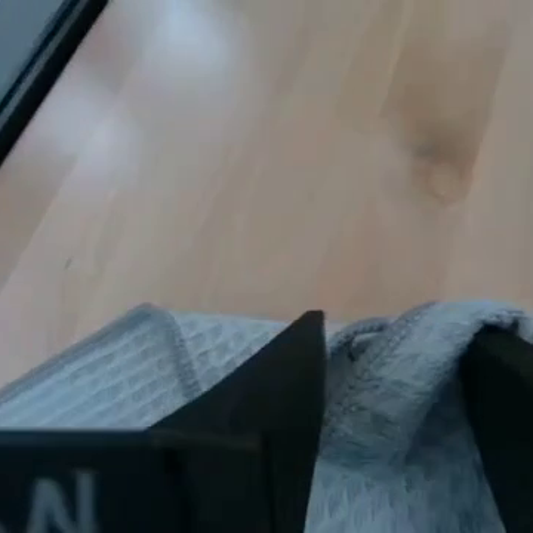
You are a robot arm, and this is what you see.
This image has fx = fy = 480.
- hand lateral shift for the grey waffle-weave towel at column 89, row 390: 0.108 m to the left.
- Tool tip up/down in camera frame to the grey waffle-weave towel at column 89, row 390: Down.
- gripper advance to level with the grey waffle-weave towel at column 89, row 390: 0.061 m.
